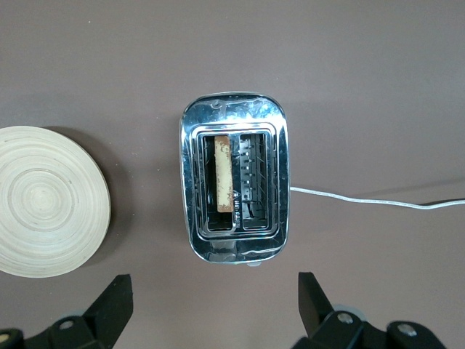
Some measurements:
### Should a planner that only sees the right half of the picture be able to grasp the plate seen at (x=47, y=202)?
no

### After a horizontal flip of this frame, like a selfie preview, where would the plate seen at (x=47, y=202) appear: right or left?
right

